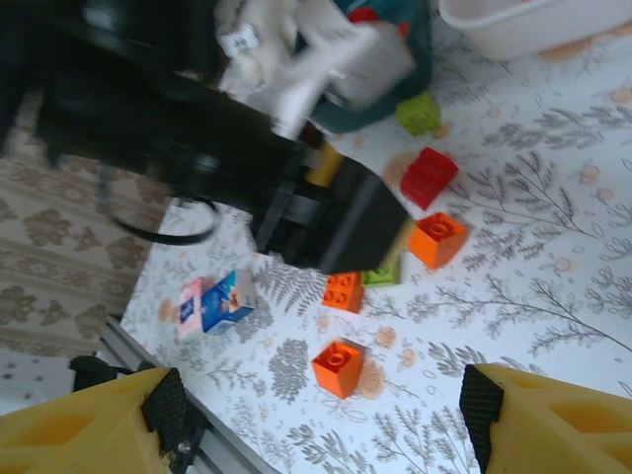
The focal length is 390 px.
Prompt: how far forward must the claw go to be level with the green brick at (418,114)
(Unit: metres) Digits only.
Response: 0.298

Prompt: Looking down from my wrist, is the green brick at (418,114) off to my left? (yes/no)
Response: no

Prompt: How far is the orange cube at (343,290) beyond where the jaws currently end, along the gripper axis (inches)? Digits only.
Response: 9.0

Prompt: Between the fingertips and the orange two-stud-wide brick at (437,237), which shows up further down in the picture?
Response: the fingertips

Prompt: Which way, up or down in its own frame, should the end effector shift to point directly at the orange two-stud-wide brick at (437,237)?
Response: down

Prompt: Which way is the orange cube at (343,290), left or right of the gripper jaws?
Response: right

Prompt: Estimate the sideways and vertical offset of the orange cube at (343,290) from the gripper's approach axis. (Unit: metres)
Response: 0.023 to the right, 0.122 down

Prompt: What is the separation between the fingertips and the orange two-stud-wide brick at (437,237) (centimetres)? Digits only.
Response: 23.4

